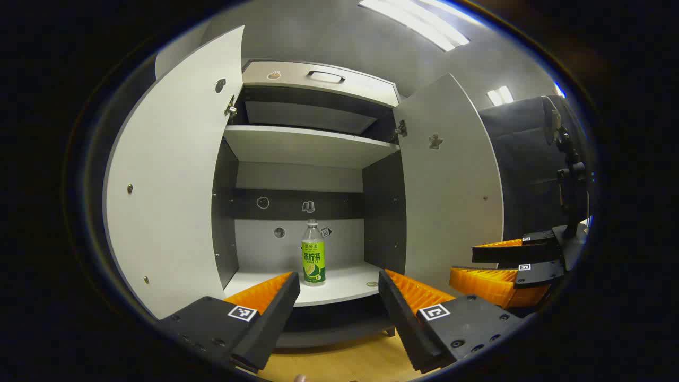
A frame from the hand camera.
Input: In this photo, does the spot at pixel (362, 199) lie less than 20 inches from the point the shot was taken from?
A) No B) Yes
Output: A
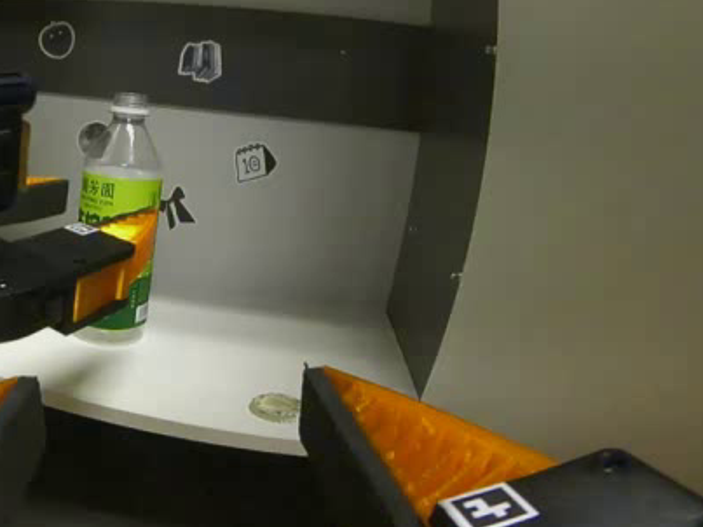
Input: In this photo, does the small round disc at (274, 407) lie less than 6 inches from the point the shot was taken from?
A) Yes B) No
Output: B
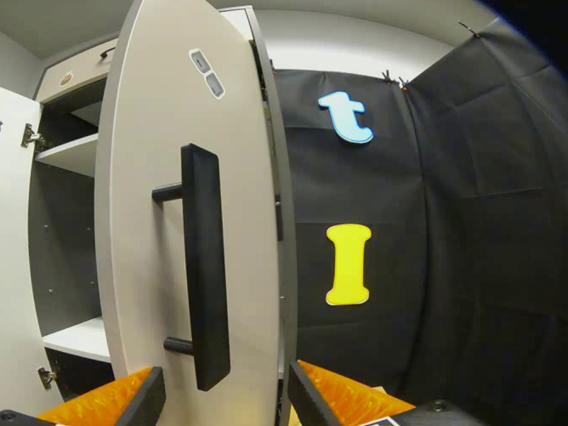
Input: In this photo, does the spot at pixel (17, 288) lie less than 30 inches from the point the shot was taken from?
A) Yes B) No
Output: A
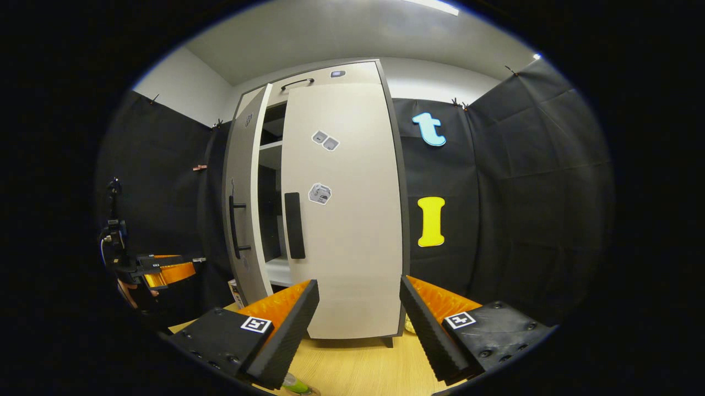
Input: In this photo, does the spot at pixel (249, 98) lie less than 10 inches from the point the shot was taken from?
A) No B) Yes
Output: A
